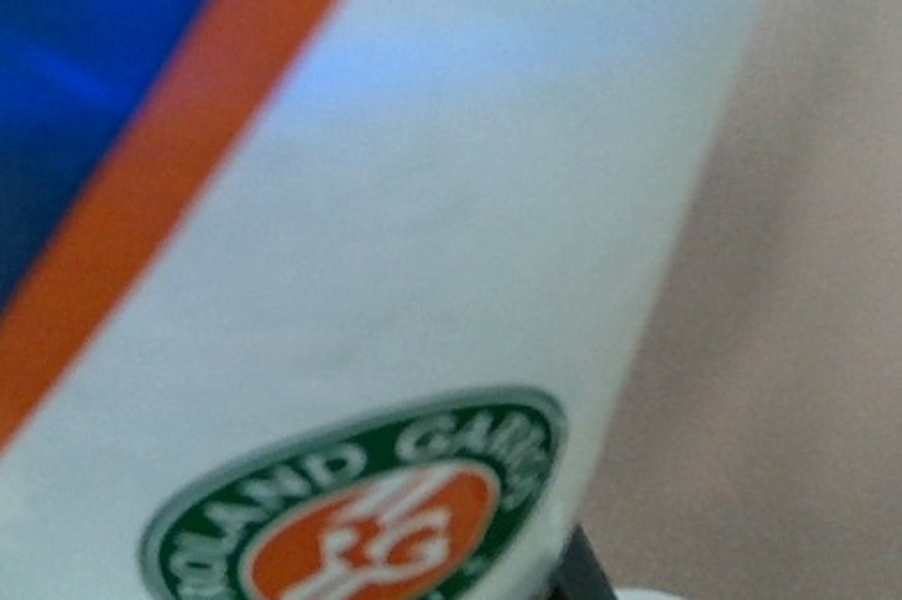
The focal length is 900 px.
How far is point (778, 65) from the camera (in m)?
0.27
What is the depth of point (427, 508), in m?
0.06
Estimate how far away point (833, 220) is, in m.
0.23
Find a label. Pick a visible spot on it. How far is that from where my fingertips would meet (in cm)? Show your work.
Where the fingertips would meet: pixel (287, 560), depth ~ 16.4 cm
Label: pixel (328, 545), depth ~ 6.0 cm
Ahead = object depth - fingertip depth = 6.0 - 16.4 = -10.4 cm
Right of the fingertips ~ 0.9 cm
Down from the fingertips ~ -4.0 cm
Straight-line distance = sqrt(ahead**2 + right**2 + down**2) = sqrt((-10.4)**2 + 0.9**2 + (-4.0)**2) = 11.2 cm
